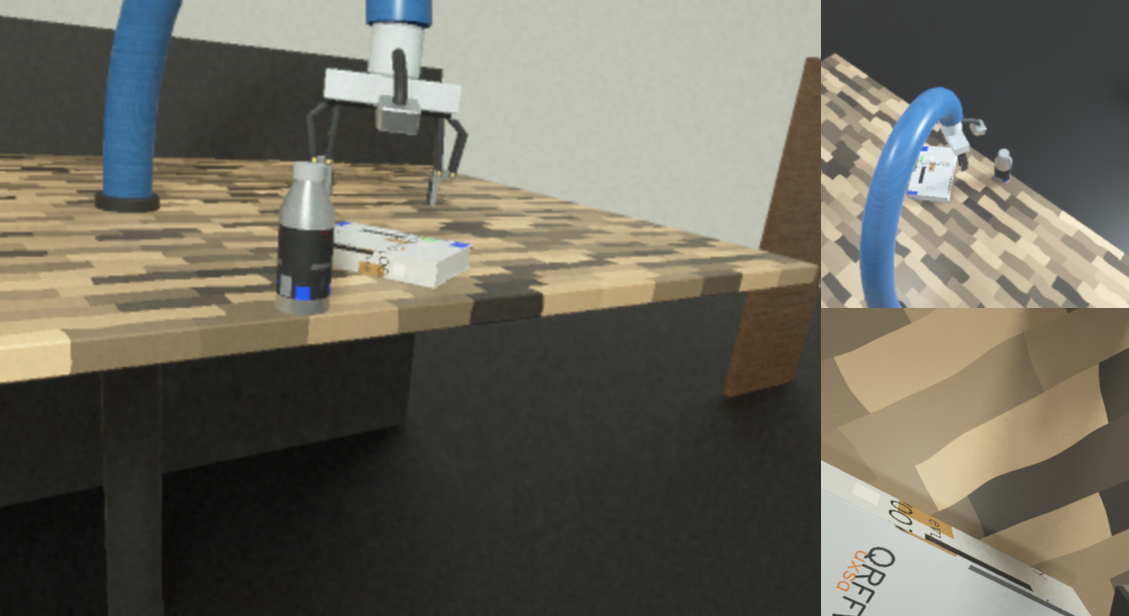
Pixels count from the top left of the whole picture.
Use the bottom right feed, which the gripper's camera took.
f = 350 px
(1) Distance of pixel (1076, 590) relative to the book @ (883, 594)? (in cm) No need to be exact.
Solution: 12cm
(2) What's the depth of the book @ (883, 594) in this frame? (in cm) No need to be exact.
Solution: 16cm
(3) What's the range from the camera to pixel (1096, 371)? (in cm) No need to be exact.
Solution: 18cm
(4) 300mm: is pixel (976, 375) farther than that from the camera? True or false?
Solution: false
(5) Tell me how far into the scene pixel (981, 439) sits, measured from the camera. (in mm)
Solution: 180mm
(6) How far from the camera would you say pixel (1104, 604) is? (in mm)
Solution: 225mm
